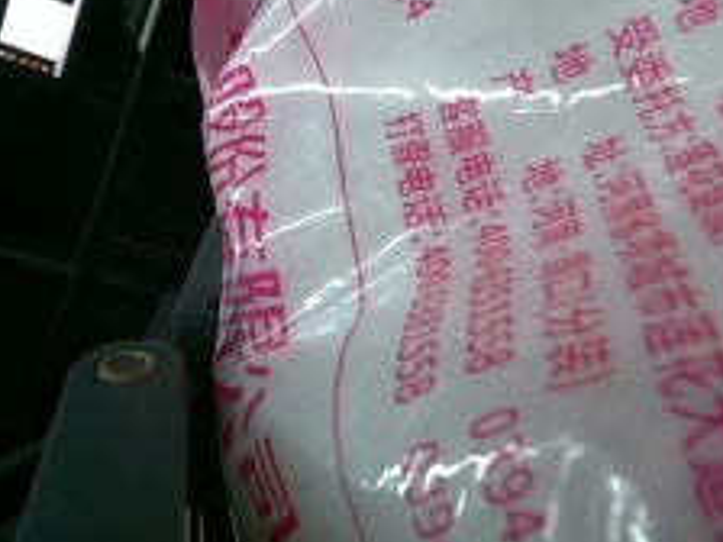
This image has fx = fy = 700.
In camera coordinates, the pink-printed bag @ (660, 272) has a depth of 7.0 cm.
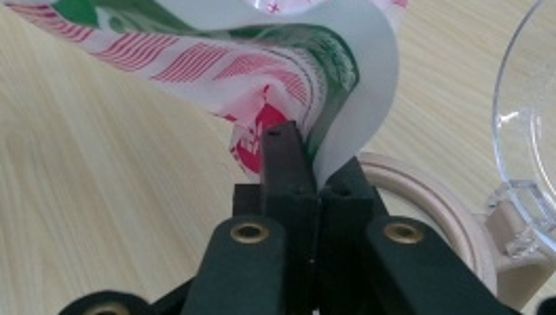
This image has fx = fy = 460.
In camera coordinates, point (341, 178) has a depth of 8.8 cm.
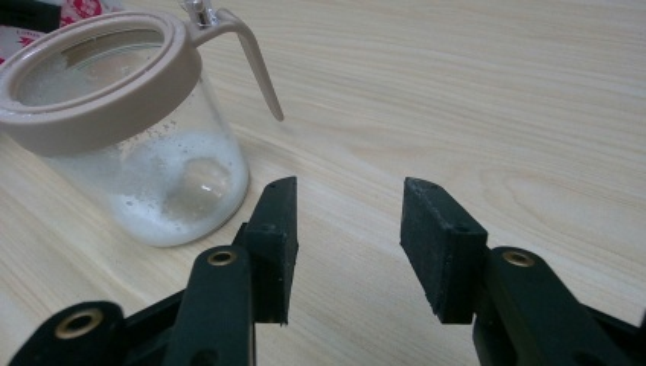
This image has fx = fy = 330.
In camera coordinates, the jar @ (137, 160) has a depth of 13.0 cm.
